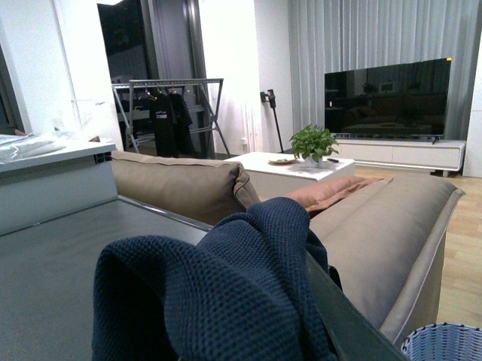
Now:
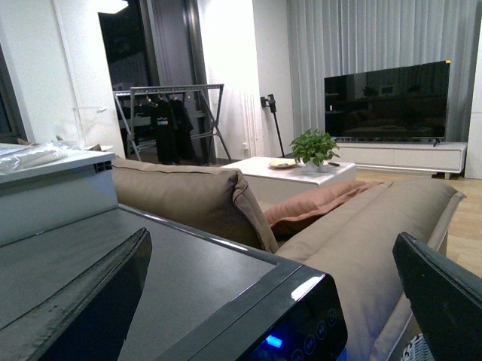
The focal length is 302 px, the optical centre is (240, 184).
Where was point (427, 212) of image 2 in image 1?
[427, 208]
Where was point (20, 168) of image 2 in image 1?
[19, 157]
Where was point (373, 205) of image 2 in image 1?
[374, 200]
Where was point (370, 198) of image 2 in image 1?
[370, 193]
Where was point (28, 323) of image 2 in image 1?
on the gripper
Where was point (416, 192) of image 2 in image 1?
[417, 188]
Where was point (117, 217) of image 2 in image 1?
[118, 209]
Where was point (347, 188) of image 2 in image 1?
[347, 183]
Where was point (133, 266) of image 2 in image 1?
on the gripper
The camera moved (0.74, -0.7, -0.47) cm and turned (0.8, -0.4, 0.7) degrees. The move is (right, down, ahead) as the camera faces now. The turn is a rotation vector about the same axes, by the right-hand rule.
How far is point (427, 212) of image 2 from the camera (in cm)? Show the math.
In image 1: (427, 208)
Lens distortion: small
With the camera's turn undone = (427, 208) rotated by (-0.8, 0.4, -0.7) degrees = (430, 210)
Disparity in x = 430 - 427 = 3 px, too small to triangulate
Estimated depth ≈ 91.6 cm
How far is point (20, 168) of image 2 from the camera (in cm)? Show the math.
In image 1: (19, 157)
Lens distortion: small
With the camera's turn undone = (19, 157) rotated by (-0.8, 0.4, -0.7) degrees = (22, 164)
Disparity in y = 164 - 168 = -4 px, too small to triangulate
Estimated depth ≈ 58.9 cm
